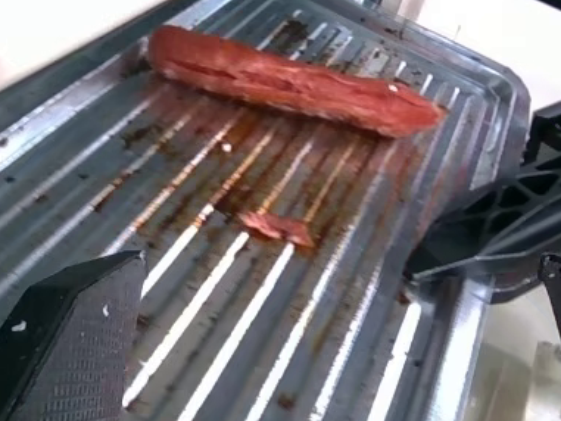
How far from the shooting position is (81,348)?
7.4 cm

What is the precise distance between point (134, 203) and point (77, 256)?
2.7cm

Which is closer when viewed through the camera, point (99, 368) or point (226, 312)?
point (99, 368)

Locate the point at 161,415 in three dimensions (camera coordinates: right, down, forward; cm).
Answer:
(-2.8, 4.9, 13.7)

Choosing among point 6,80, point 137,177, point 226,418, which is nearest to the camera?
point 6,80

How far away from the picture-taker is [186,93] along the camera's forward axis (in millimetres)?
220

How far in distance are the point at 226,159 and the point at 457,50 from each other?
0.143 metres

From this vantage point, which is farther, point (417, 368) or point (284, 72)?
point (284, 72)

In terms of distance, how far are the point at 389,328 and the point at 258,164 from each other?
0.076 metres

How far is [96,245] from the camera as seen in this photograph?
0.541ft

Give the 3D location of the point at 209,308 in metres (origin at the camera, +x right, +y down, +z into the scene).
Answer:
(-0.020, 0.027, 0.161)

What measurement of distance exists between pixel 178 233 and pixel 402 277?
0.228 feet

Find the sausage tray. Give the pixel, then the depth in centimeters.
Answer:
[262,312], 16.3 centimeters

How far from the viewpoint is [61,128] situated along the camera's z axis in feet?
0.628

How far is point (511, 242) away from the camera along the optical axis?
153mm

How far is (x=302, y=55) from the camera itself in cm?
25.8

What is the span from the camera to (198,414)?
0.139 m

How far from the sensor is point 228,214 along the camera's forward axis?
186 millimetres
